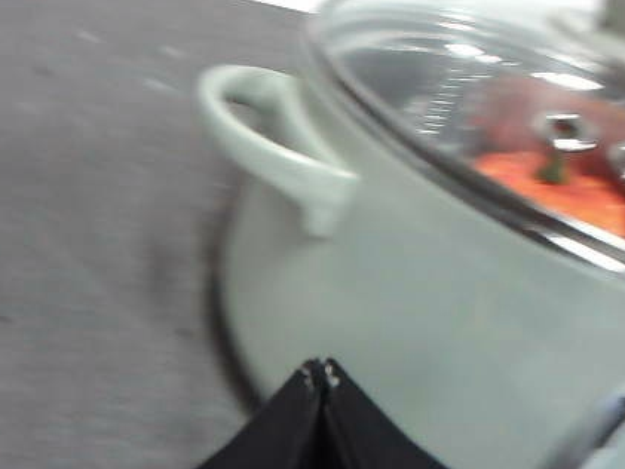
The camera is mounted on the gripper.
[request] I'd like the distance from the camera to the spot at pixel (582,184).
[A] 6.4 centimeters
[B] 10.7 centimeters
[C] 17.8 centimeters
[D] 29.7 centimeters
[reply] [D]
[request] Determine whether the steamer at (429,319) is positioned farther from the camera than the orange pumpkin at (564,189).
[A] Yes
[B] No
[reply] [B]
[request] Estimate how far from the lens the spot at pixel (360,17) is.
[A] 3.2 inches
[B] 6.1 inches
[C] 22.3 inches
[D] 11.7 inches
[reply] [D]
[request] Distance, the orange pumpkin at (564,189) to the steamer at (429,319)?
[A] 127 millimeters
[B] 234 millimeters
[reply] [A]
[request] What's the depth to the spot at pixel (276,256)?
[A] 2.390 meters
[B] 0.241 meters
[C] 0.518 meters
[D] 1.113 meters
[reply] [B]
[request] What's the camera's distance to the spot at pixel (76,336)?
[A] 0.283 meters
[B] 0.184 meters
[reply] [A]
